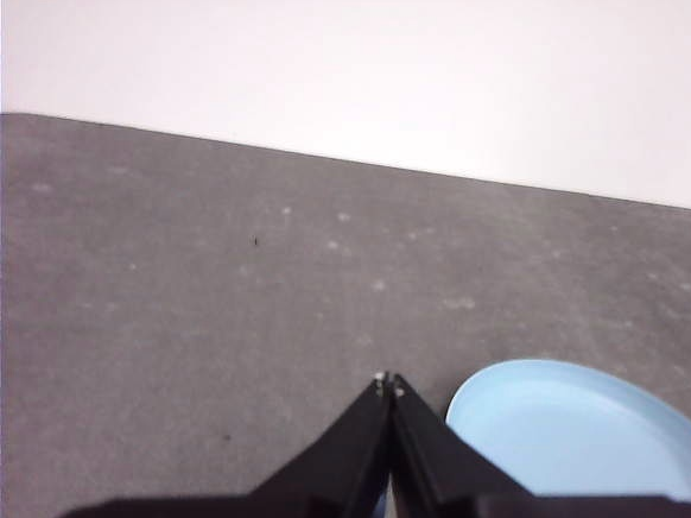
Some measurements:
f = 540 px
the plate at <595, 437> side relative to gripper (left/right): right
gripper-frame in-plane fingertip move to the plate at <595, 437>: right by 14.5cm and down by 16.3cm
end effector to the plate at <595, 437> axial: 20.4cm
